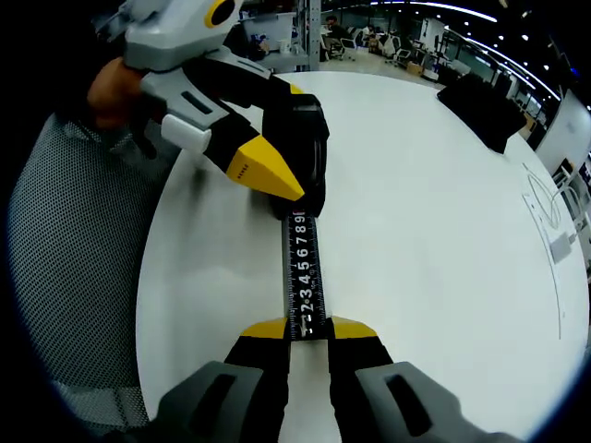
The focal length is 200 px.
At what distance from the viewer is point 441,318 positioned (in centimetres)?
11.4

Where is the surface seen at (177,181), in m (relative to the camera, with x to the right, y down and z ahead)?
(-0.152, -0.055, 0.199)

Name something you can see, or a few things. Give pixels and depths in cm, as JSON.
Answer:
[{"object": "white table", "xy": [434, 277], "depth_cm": 13.3}, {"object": "blade", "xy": [303, 268], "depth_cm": 12.9}, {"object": "case", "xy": [303, 152], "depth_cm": 11.9}]

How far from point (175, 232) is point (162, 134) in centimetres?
10.8

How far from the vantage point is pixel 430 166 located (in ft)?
0.653

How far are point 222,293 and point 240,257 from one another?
32mm

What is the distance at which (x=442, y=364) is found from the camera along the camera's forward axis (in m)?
0.095

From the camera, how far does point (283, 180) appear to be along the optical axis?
4.46 inches

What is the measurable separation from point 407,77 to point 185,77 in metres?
4.105

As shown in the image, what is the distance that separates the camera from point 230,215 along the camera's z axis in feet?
0.556

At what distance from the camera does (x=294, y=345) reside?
11.4cm

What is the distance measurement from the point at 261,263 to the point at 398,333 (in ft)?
0.380

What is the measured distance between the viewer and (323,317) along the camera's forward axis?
11.3 centimetres

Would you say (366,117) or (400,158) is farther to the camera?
(366,117)

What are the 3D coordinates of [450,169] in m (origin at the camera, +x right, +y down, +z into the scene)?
(0.194, -0.076, 0.198)

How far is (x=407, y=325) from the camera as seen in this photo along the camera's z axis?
0.116 metres

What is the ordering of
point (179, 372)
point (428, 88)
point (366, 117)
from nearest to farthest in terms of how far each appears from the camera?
point (179, 372) → point (366, 117) → point (428, 88)

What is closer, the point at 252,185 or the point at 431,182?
the point at 252,185
